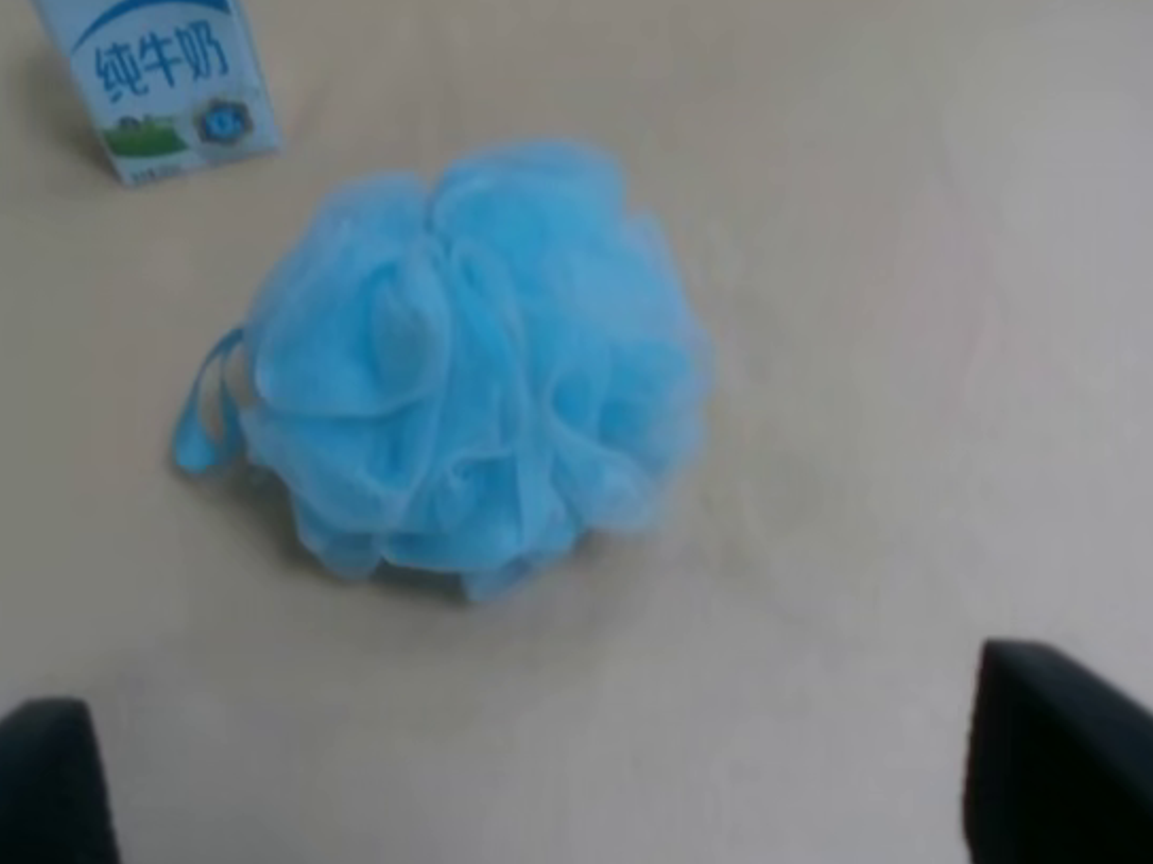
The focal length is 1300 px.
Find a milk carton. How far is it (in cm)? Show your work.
Position in the image: (139, 7)
Opposite edges: (68, 59), (241, 7)
Apparent size = sqrt((241 - 68)**2 + (59 - 7)**2) = 181 px
True size ~ 6.2 cm
Distance from the camera = focal length * true size / apparent size = 1300 * 6.2 / 181 = 44.5 cm
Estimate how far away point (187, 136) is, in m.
0.49
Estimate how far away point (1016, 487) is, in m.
0.43
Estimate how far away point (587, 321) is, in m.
0.35
